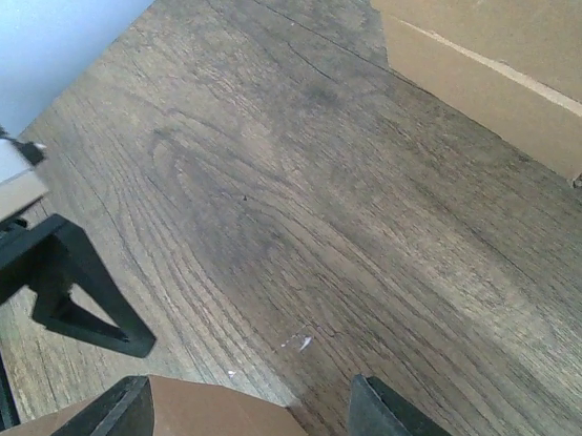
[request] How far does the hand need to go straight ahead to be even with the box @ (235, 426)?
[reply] 56 mm along the approach axis.
